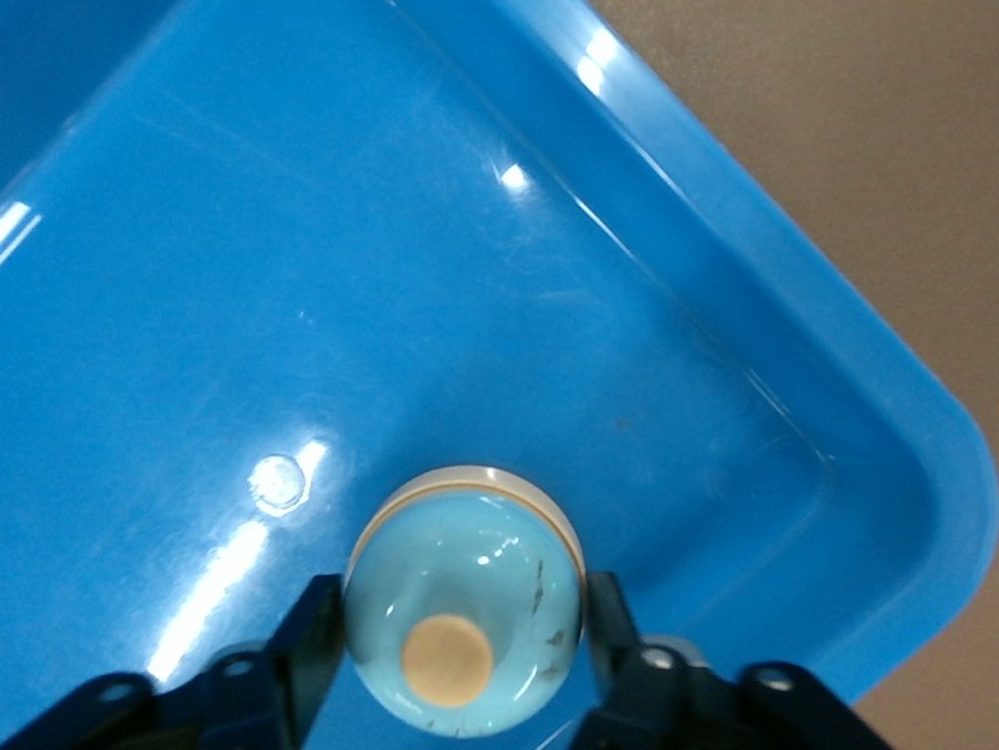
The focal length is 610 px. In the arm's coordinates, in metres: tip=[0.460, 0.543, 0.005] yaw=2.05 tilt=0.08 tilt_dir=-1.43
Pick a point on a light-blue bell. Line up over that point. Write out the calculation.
Light-blue bell: at (464, 600)
Where the gripper would land: (463, 597)
Gap right in the picture ~ 0.004 m
Gap up in the picture ~ 0.015 m
Picture right, in the arm's axes = (cos(yaw), sin(yaw)) = (cos(2.05), sin(2.05)) = (-0.461, 0.887)
Picture up, in the arm's axes = (-sin(yaw), cos(yaw)) = (-0.887, -0.461)
Move = gap right * picture right + gap up * picture up = 0.004 * (-0.461, 0.887) + 0.015 * (-0.887, -0.461) = (-0.015, -0.003) m
Goal = tip + move = (0.460, 0.543) + (-0.015, -0.003) = (0.445, 0.540) m
Distance to move = sqrt((-0.015)**2 + (-0.003)**2) = 0.015 m
Lined up before moving (within 0.02 m)? 0.015 < 0.02, so yes
